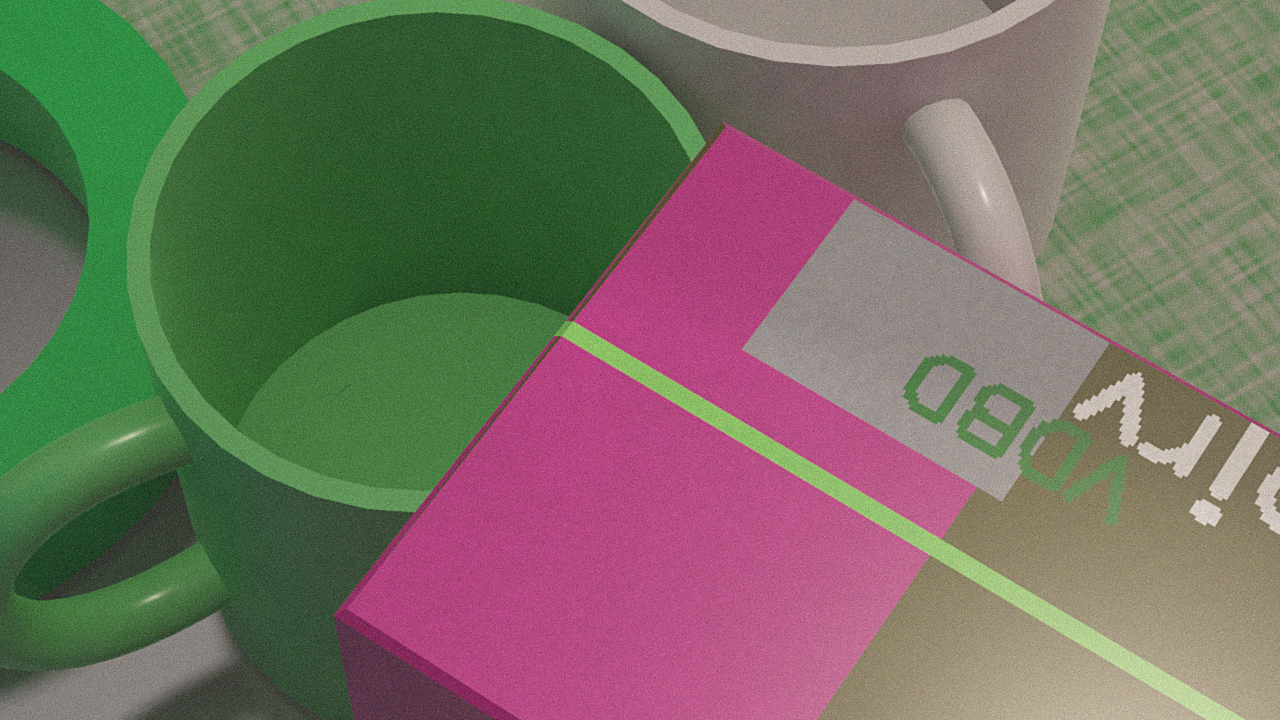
Input: Distance of the spot at (539, 318) from camera < 40 in? (Y/N)
Output: Y
Input: What is the depth value of the mug seen at (340, 311)? Give it in inches. Leave out the unit.
Output: 17.9
Input: How far does the camera sit from the spot at (899, 203)? Give it in inches. Leave out the unit.
Output: 16.3
Input: Which has more distance from the camera: the spot at (444, 335) or the spot at (742, 598)?
Output: spot at (444, 335)
